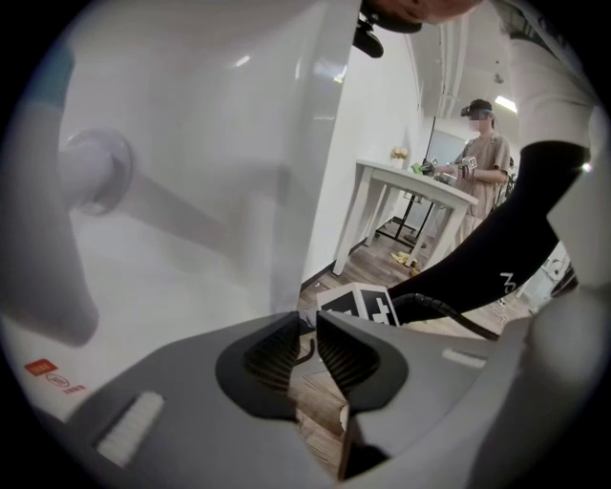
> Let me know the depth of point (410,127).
48 in
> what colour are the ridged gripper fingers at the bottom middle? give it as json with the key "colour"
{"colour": "black"}
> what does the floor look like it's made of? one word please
wood
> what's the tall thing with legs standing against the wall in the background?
it's a table.
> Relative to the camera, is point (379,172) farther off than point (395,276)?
no
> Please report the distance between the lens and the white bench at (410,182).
21 in
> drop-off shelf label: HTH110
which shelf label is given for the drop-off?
the drop-off shelf label is HTH110.
